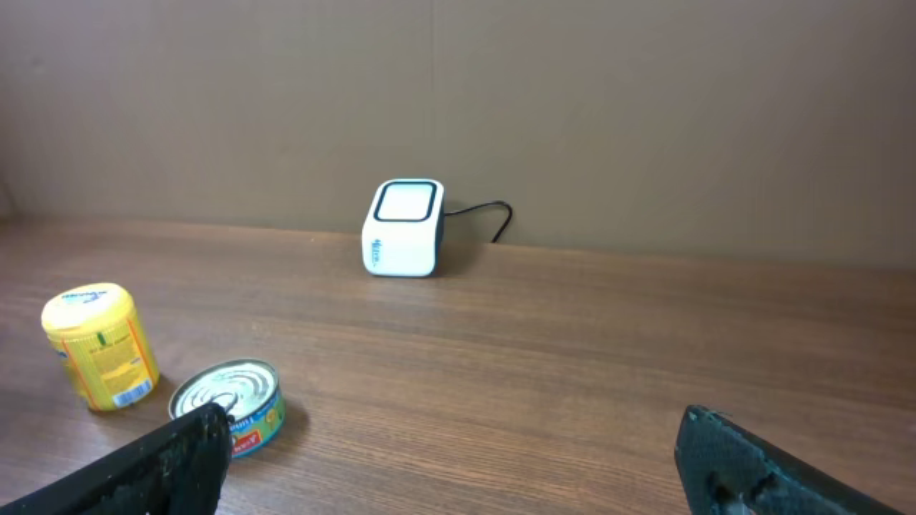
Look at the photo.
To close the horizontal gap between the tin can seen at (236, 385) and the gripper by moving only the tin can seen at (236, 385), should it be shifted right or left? right
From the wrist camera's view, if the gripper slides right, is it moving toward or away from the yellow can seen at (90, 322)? away from
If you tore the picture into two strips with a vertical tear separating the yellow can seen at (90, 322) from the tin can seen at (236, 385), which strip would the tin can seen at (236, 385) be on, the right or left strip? right
